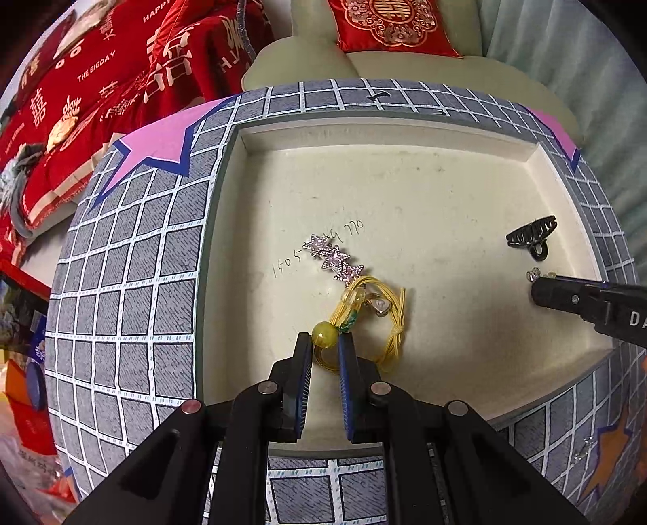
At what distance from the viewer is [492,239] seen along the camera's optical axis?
5.90 inches

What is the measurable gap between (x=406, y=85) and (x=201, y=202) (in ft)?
0.904

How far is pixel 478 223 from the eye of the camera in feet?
0.507

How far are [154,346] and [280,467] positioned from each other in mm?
112

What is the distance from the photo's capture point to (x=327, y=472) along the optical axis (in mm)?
108

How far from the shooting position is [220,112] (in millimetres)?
225

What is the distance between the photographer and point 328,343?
0.381ft

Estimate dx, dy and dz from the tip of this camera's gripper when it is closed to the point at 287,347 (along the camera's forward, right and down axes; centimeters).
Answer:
(0.1, -2.1, 0.4)

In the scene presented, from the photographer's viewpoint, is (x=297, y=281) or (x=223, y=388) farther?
(x=297, y=281)

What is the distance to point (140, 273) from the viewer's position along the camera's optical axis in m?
0.156

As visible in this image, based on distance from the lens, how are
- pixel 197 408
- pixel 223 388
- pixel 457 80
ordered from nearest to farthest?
pixel 197 408, pixel 223 388, pixel 457 80

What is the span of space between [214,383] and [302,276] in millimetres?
78

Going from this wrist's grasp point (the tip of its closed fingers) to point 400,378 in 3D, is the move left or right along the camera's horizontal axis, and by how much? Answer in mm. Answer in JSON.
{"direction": "right", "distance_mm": 40}

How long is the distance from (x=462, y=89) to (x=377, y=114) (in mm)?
219

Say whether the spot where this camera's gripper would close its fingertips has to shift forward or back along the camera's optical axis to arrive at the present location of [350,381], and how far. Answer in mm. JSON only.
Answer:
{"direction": "back", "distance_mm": 51}

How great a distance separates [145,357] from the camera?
13.3 cm

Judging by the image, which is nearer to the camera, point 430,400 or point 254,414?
point 254,414

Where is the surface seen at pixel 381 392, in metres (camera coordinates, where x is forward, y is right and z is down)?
(0.072, 0.018, 0.037)

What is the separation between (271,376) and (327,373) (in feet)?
0.163

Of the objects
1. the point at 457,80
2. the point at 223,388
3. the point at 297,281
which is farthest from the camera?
the point at 457,80

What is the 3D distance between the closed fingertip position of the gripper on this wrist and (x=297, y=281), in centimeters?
3.8

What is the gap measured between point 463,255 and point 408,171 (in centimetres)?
7.6

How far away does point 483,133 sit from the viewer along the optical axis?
161 mm

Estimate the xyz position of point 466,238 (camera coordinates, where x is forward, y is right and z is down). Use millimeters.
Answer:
(150, 96, -26)

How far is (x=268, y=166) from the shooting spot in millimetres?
178

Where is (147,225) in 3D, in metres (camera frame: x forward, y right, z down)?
(0.172, -0.154, -0.044)

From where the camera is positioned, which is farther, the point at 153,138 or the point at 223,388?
the point at 153,138
